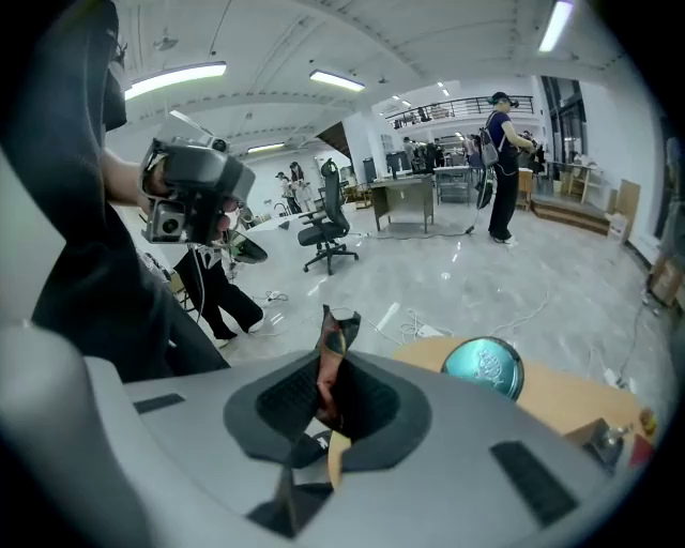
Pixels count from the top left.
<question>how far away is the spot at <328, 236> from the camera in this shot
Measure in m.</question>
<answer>Depth: 1.70 m.</answer>
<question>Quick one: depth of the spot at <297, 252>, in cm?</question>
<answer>Its depth is about 250 cm.</answer>
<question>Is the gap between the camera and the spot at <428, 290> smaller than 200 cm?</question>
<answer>yes</answer>
